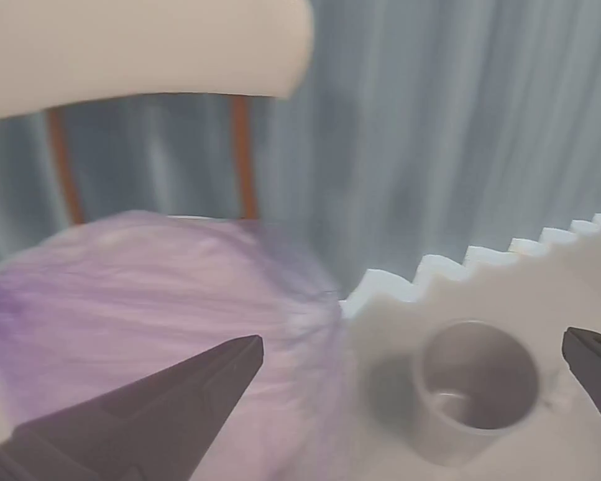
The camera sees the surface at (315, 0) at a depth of 459 millimetres.
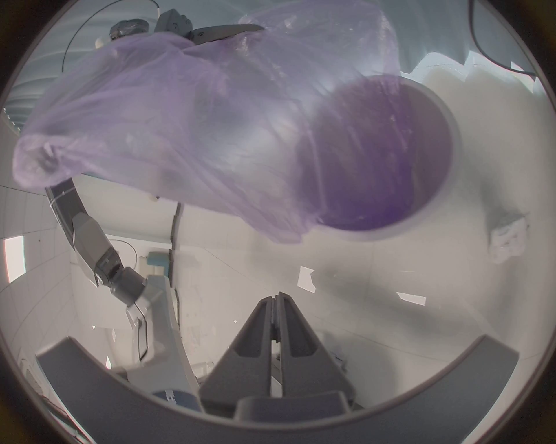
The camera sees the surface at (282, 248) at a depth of 531 millimetres.
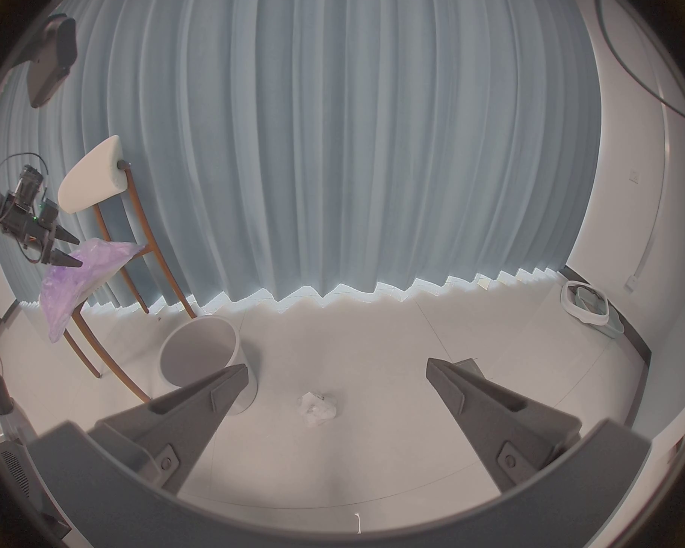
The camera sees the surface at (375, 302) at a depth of 818 millimetres.
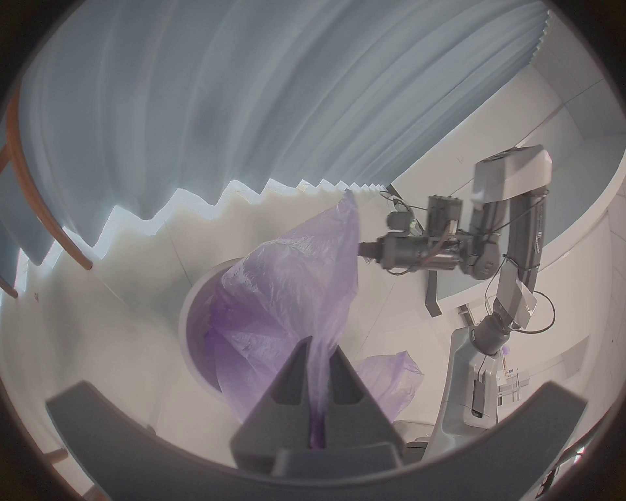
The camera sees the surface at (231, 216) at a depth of 542 millimetres.
